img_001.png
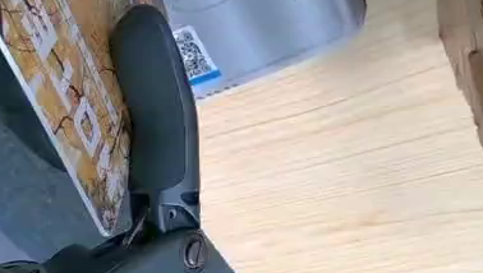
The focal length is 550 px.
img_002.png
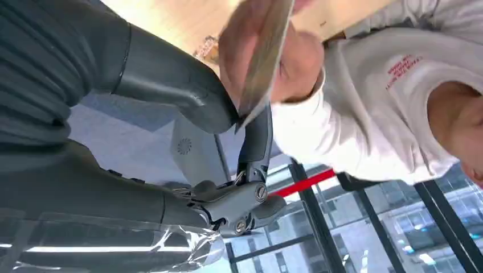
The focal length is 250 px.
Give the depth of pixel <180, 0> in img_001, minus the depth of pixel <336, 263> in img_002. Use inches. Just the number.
-102.6
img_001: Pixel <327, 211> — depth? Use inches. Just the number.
12.7
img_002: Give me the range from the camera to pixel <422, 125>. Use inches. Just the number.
21.6
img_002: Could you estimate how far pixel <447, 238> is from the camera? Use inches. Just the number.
103.2
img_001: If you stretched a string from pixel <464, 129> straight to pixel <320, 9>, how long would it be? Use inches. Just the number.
4.9
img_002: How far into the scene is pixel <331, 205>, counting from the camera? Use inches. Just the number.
123.6
